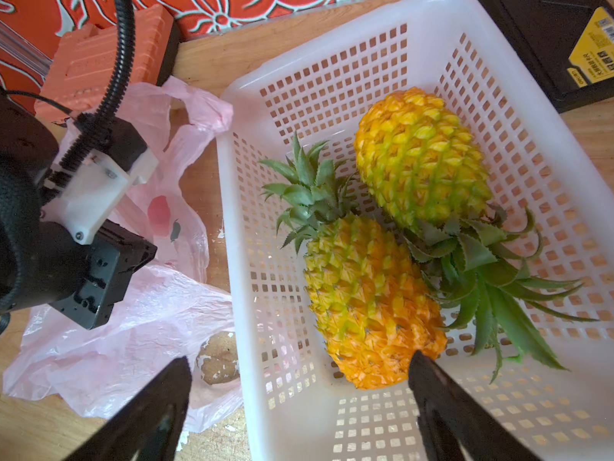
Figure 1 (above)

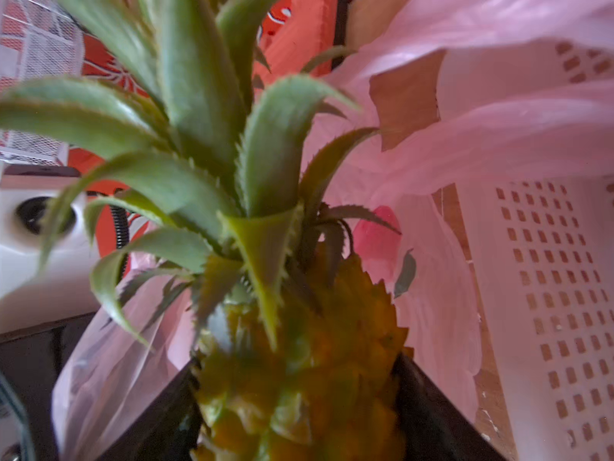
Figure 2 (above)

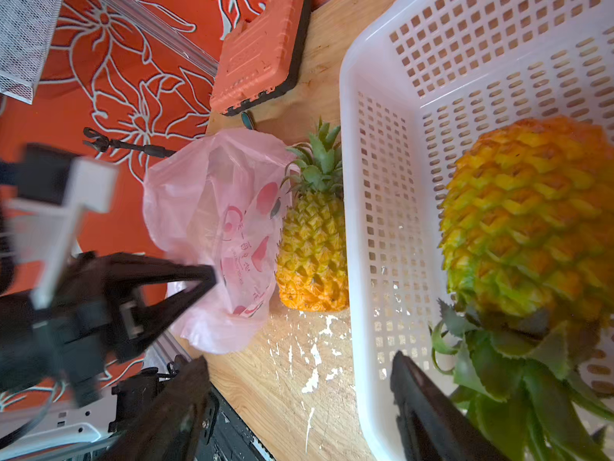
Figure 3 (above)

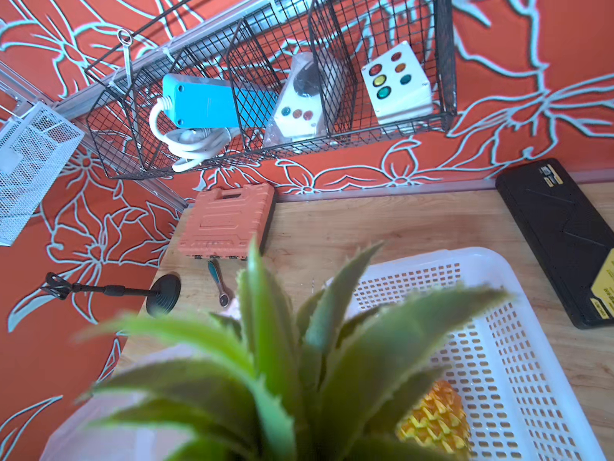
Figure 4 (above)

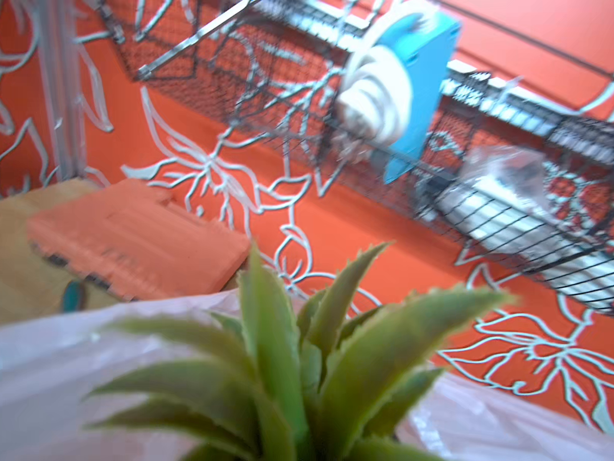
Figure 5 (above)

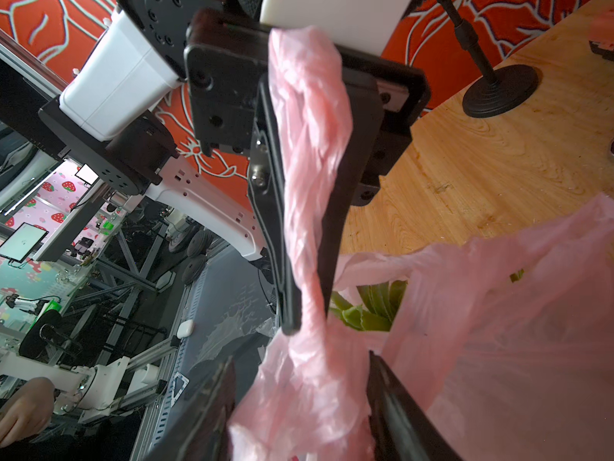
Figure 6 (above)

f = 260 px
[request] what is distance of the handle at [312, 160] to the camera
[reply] about 7.1 cm
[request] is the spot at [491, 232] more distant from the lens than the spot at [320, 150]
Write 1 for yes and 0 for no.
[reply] 1
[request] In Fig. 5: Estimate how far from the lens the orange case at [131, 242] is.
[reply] about 37.5 cm
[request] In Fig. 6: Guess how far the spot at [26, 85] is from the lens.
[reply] about 59.0 cm
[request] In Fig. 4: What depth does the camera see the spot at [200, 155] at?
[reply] about 31.6 cm
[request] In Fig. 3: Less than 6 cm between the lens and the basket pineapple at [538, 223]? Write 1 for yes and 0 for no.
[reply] 0
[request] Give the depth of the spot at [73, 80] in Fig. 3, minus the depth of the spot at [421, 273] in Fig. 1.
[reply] 36.5 cm
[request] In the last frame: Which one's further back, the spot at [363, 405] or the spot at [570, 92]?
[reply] the spot at [570, 92]
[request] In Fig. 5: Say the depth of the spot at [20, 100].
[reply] about 42.7 cm
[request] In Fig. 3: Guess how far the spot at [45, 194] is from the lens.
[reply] about 15.3 cm
